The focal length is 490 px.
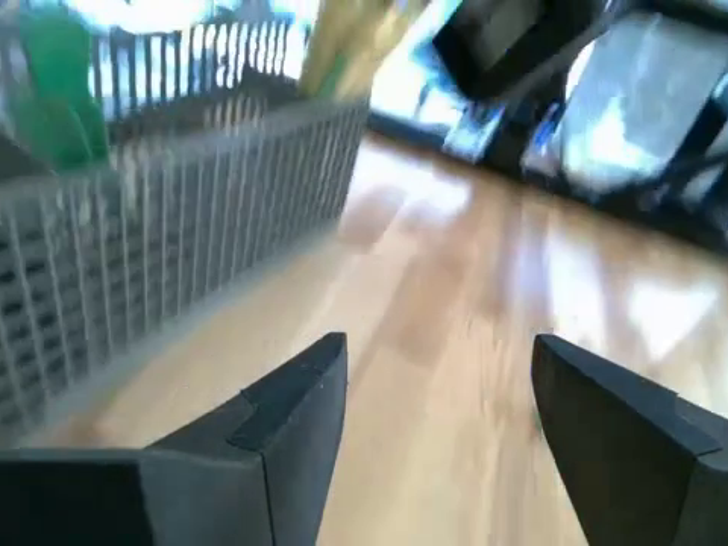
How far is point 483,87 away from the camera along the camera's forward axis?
15.8cm

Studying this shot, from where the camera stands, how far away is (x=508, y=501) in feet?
0.89

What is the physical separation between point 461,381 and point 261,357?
0.14 metres

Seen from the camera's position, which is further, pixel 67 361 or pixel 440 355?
pixel 440 355

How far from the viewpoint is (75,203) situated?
0.20 m

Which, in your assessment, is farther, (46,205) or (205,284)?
(205,284)

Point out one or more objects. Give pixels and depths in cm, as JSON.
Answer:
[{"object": "basket", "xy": [126, 288], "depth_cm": 25.7}]

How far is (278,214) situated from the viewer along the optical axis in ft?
1.17

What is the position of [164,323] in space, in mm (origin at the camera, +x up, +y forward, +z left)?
(-31, 299, 119)

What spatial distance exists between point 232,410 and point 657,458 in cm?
5.9

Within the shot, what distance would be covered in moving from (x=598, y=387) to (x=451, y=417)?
24.6 centimetres

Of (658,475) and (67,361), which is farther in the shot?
(67,361)

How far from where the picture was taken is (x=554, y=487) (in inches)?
11.22

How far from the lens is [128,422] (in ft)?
0.86

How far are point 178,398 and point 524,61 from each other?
24.4 cm

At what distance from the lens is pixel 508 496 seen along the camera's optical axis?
0.898 feet

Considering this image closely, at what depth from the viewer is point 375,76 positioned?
13.79 inches

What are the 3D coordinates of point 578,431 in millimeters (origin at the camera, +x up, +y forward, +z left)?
(-28, 84, -38)
